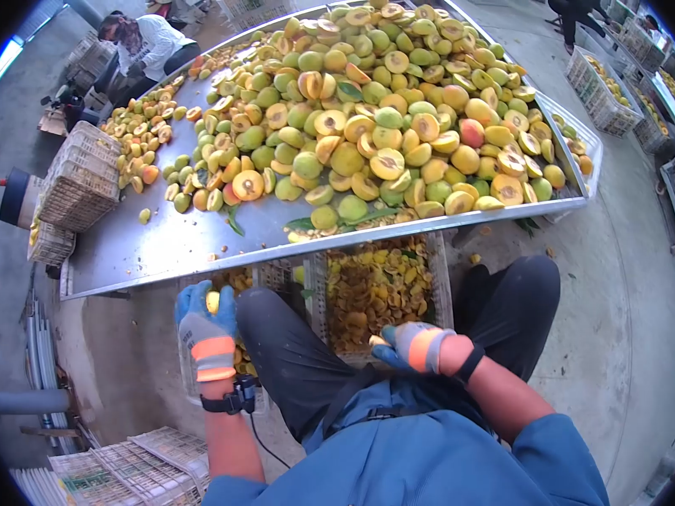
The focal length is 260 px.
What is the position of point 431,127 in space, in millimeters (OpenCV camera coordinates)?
(192, -260, 462)

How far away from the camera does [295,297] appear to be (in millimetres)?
931

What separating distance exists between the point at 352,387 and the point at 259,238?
391 millimetres

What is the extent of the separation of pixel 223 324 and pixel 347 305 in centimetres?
44.3

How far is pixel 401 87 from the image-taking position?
1.838ft

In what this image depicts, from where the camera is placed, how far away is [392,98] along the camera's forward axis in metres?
0.528

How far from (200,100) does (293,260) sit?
820mm

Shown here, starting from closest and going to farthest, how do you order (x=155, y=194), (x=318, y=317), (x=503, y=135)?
(x=503, y=135) → (x=318, y=317) → (x=155, y=194)

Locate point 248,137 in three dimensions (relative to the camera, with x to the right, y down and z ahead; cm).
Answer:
(-23.7, -30.8, 61.3)

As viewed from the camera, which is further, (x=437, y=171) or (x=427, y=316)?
(x=427, y=316)

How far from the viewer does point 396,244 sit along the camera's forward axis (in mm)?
825

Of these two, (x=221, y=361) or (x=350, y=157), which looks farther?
(x=350, y=157)

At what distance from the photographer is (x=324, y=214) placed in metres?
0.534

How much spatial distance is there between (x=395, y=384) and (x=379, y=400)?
4.2 centimetres

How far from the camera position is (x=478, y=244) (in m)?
0.853

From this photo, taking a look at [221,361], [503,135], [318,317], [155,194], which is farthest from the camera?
[155,194]

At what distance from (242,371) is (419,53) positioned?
123.9cm

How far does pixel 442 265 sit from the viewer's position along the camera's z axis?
1.988 ft

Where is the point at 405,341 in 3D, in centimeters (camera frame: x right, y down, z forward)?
(10.8, 14.0, 38.4)

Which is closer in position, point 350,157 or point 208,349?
point 208,349

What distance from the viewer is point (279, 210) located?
59.3 centimetres

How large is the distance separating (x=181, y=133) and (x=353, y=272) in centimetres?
85.7

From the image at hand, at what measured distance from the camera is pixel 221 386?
32.2 cm
